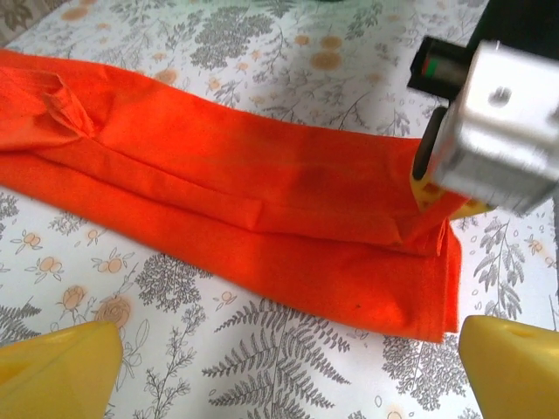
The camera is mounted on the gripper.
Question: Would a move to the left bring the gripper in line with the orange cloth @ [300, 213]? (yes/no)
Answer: No.

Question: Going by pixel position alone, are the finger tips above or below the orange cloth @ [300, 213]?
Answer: In the 2D image, the finger tips are below the orange cloth @ [300, 213].

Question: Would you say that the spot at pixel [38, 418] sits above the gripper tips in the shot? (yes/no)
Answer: No.

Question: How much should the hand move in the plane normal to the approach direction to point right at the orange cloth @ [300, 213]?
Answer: To line the gripper up with the orange cloth @ [300, 213] in its own frame, it should move 12 millimetres right and 51 millimetres down.

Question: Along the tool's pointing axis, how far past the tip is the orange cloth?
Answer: Counting only the direction the gripper points, the orange cloth is ahead of the jaw tips by 177 millimetres.

